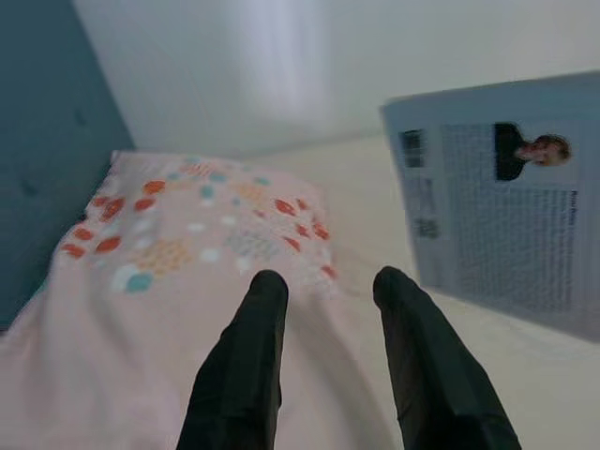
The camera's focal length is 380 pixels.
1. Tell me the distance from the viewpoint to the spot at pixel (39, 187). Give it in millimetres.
410 millimetres
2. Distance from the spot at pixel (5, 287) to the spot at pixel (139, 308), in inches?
4.4 inches
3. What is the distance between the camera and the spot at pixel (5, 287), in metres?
0.314 metres
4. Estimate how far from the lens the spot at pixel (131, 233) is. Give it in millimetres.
420 millimetres
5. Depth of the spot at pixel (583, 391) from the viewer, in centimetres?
42.8 centimetres
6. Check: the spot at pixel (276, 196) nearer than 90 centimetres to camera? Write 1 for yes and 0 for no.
1
